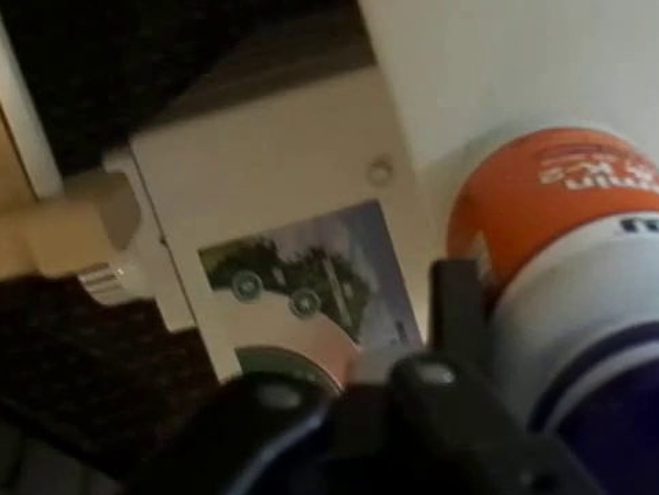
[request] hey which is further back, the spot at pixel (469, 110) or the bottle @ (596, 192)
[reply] the spot at pixel (469, 110)
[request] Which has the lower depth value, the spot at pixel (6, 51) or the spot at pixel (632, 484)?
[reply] the spot at pixel (632, 484)
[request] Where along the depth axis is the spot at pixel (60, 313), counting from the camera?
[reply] 1076 millimeters
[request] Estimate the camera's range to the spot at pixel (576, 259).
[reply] 151 millimeters
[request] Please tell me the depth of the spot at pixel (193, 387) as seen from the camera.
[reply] 1099 millimeters
